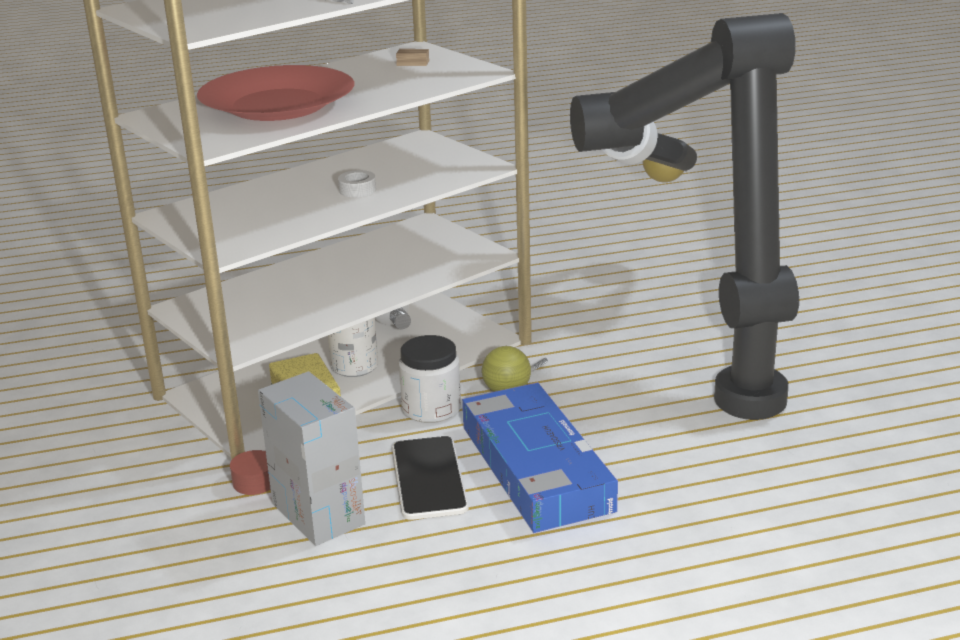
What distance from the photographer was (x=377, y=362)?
5.926 feet

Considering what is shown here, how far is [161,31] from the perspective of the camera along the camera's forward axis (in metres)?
1.421

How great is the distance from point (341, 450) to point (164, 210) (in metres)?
0.439

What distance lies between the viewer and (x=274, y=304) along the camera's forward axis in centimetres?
170.1

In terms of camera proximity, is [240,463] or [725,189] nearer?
[240,463]

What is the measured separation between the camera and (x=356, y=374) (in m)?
1.783

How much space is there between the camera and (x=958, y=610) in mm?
1336

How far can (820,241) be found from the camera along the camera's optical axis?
2147mm

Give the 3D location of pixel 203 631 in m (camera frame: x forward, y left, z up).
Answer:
(1.345, 0.288, -0.325)

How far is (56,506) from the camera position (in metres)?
1.551

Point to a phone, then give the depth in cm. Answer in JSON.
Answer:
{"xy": [429, 478], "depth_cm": 156.3}

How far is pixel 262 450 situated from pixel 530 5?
227.7cm

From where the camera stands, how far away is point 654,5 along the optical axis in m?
3.536

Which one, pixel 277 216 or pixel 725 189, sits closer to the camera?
pixel 277 216

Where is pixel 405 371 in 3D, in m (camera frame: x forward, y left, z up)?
(1.661, 0.096, -0.066)

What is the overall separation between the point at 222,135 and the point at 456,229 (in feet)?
1.576

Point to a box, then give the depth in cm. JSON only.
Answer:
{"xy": [539, 457], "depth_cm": 152.9}

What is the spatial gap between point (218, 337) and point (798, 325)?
0.860 metres

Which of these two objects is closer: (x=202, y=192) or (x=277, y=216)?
(x=202, y=192)
